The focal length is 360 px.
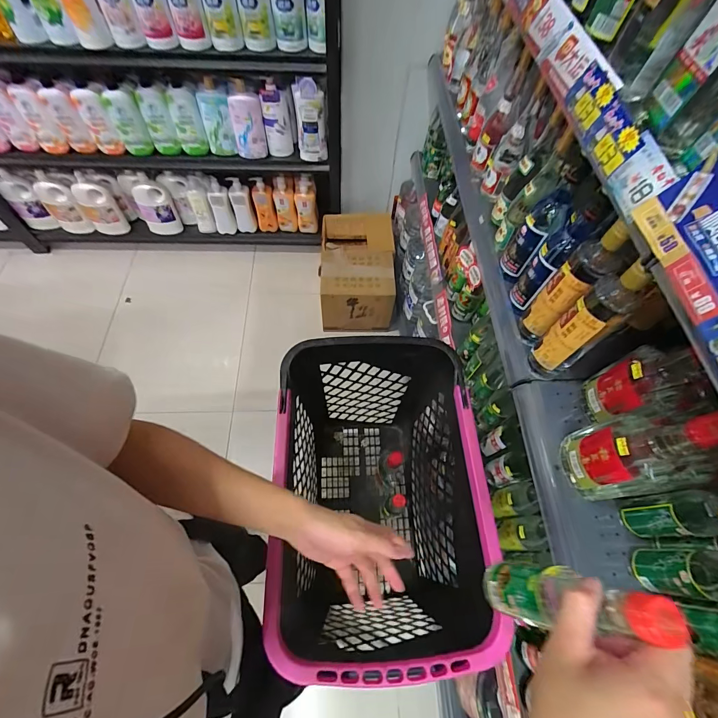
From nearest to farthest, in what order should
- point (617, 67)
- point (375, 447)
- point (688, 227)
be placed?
point (688, 227) → point (617, 67) → point (375, 447)

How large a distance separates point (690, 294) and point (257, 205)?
149.1 centimetres

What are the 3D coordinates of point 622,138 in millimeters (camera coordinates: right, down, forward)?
(302, -252, 409)

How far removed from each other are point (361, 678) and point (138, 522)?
1.374 ft

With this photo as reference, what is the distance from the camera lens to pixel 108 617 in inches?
8.98

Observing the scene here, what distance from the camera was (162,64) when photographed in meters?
1.033

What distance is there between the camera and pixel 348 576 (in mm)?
439

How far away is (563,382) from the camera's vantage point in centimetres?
62.7

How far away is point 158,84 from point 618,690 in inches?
61.94

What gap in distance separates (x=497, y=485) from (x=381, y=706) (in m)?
0.935

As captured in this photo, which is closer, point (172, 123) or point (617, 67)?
point (617, 67)

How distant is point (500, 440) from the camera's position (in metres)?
0.786

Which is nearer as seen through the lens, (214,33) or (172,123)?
(214,33)

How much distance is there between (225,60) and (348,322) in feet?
2.964

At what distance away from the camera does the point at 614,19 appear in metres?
0.452

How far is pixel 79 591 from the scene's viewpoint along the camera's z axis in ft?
0.704

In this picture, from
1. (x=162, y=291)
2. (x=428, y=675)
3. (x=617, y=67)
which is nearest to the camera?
(x=617, y=67)

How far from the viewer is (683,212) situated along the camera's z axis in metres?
0.345

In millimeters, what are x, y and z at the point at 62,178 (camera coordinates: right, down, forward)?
(-1090, -663, 1314)

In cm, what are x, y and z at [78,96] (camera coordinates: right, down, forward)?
(-85.2, -79.6, 108.4)

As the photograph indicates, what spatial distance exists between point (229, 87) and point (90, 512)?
1285 millimetres

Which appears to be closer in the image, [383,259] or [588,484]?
[588,484]

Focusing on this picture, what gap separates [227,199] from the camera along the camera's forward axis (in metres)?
1.463
